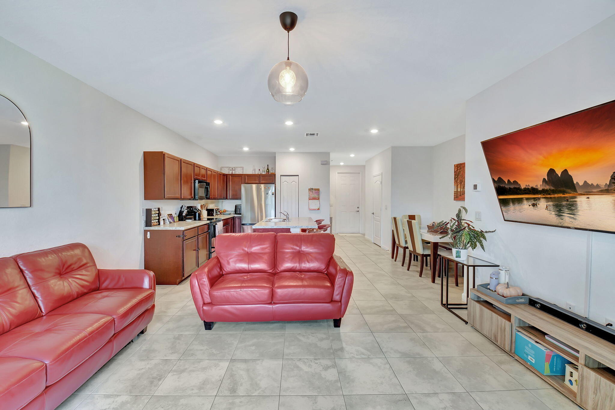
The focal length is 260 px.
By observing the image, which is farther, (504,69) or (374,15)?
(504,69)

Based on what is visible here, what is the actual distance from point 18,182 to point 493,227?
4690 mm

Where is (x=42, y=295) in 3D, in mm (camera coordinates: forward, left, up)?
(2037, 2087, -712)

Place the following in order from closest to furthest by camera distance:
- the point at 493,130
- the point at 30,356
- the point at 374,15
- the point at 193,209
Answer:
the point at 30,356 → the point at 374,15 → the point at 493,130 → the point at 193,209

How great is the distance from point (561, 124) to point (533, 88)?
2.23ft

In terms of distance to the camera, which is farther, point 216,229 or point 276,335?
point 216,229

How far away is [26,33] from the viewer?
2.04m

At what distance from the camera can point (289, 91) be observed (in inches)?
69.3

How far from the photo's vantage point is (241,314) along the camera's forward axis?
2.62 meters

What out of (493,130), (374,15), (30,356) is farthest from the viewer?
(493,130)

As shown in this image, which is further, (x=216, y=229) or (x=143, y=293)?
(x=216, y=229)

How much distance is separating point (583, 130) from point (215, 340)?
3456mm

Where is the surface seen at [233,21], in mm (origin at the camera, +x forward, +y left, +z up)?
(1891, 541, 1337)

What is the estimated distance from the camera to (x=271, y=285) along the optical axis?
2.70m

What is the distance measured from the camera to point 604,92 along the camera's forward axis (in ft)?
6.12

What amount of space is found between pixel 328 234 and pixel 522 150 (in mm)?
2140

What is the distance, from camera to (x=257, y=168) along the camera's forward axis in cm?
773

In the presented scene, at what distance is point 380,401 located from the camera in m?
1.73

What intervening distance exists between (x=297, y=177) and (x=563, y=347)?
5.95 meters

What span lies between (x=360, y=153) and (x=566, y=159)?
17.9 feet

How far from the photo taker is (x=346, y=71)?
8.59 ft

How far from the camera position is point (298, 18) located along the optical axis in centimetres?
186

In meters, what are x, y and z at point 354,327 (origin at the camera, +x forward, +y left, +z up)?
(2.77, -0.51, -1.30)
